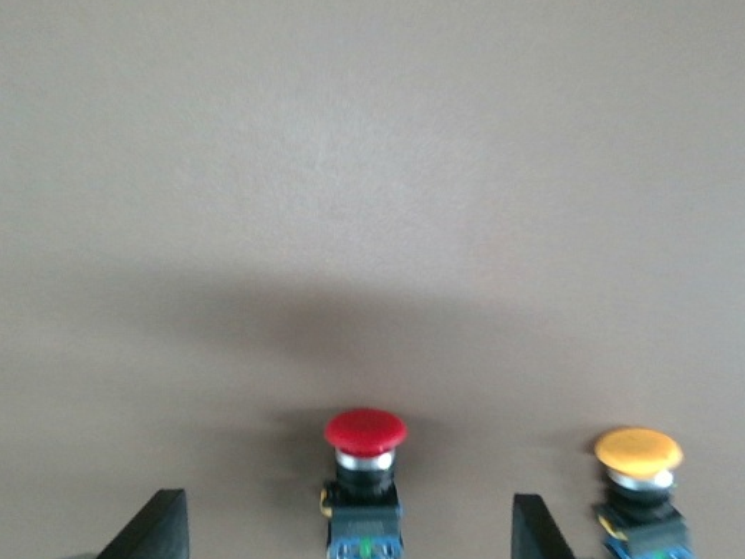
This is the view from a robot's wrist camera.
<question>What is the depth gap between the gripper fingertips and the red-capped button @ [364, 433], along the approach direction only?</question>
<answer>10.0 cm</answer>
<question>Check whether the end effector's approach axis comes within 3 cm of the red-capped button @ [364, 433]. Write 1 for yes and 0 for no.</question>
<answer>1</answer>
